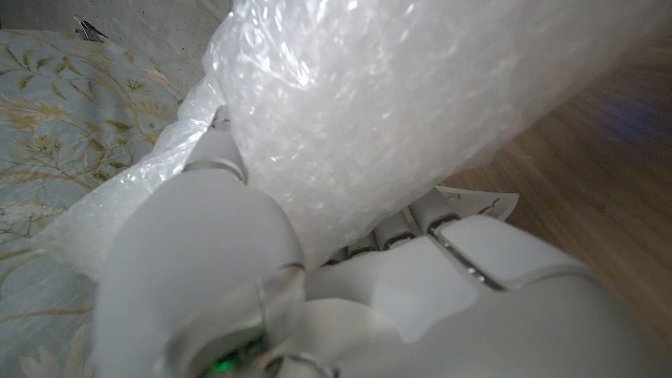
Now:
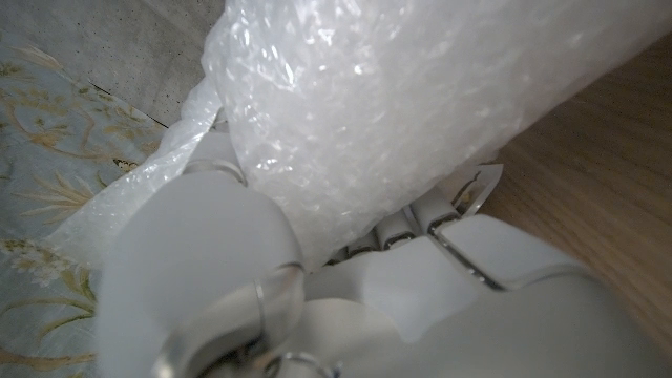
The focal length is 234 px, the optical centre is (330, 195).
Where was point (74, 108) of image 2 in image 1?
[173, 116]
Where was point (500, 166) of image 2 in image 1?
[516, 195]
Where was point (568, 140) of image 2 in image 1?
[594, 176]
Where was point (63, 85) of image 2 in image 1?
[168, 97]
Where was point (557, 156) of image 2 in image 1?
[579, 192]
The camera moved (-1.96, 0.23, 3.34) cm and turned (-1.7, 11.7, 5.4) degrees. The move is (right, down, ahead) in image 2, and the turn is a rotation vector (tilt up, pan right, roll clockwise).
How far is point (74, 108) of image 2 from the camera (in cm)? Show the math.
Match in image 1: (173, 116)
Lens distortion: small, but non-square pixels can throw off triangulation
Depth by eye ≈ 55.5 cm
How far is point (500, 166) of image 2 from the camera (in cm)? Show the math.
Match in image 1: (516, 195)
Lens distortion: small
With the camera's turn undone = (516, 195) rotated by (1.7, -11.7, -5.4) degrees = (447, 175)
Shift in x = 447 − 500 = -53 px
Pixels from centre = 447 − 330 = 117 px
Depth = (focal length × move right − pixels from centre × move ahead) / shift = (234 × (-1.96) − 117 × 3.34) / (-53) = (-458.64 − 390.78) / (-53) = -849.42 / (-53) = 16.0 cm
